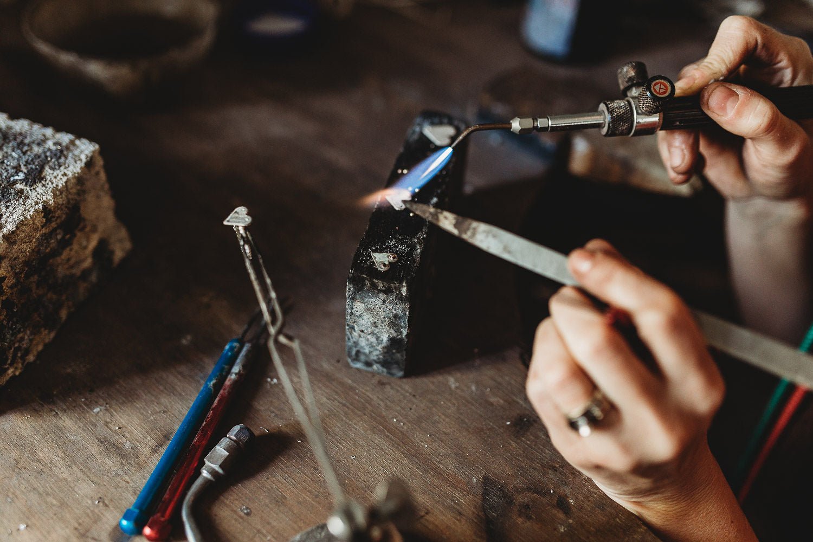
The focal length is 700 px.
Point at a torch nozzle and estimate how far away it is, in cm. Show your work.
Location: (479, 129)
Opposite edges: (449, 146), (510, 123)
Size in pixels = √((510 − 449)² + (146 − 123)²) = 65 px
Physical size ≈ 2.9 cm
Depth = focal length × physical size ÷ size in pixels = 700 × 2.9 ÷ 65 = 31.2 cm
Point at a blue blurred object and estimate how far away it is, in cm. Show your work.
Location: (179, 443)
Opposite edges: (127, 534), (239, 339)
Size in pixels = √((239 − 127)² + (534 − 339)²) = 225 px
Physical size ≈ 9.2 cm
Depth = focal length × physical size ÷ size in pixels = 700 × 9.2 ÷ 225 = 28.6 cm
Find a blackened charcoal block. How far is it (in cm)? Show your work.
Location: (410, 265)
Opposite edges: (368, 369), (439, 114)
Size in pixels = √((439 − 368)² + (369 − 114)²) = 265 px
Physical size ≈ 11.5 cm
Depth = focal length × physical size ÷ size in pixels = 700 × 11.5 ÷ 265 = 30.4 cm
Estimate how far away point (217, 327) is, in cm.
33.6
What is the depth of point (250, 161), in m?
0.424
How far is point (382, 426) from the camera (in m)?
0.304
